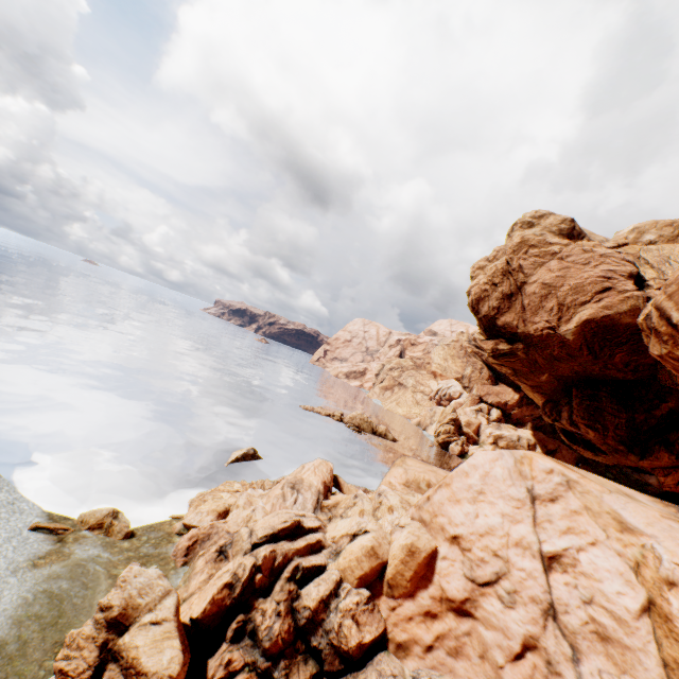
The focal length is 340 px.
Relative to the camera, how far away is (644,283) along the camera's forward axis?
32.3m

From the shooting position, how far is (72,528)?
15211mm

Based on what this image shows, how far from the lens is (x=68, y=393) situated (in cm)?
2923

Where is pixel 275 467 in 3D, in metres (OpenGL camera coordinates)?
(-5.67, -11.29, -29.98)

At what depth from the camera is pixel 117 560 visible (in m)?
14.1

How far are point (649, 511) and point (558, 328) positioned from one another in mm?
28553

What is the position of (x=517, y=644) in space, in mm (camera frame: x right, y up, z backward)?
(5202, -8928, -9938)

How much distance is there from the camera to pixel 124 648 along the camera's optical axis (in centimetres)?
888

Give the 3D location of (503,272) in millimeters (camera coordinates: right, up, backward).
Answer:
(20022, 8229, -41469)

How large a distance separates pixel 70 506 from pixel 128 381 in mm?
23614

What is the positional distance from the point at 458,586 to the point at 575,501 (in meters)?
4.66

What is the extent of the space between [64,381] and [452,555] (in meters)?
35.4

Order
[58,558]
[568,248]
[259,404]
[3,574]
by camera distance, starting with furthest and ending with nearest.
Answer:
[259,404]
[568,248]
[58,558]
[3,574]

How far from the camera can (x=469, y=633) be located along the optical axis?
34.7 ft

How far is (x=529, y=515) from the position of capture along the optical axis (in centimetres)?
1100

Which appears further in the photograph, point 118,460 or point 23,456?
point 118,460

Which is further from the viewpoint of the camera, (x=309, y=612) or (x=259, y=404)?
(x=259, y=404)

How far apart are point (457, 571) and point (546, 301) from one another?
3238 cm

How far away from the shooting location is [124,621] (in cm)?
934

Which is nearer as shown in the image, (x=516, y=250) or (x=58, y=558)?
(x=58, y=558)

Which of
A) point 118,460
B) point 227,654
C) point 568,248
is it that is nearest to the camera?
point 227,654

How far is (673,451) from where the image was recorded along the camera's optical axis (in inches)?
1283

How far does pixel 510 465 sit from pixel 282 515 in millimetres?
8744
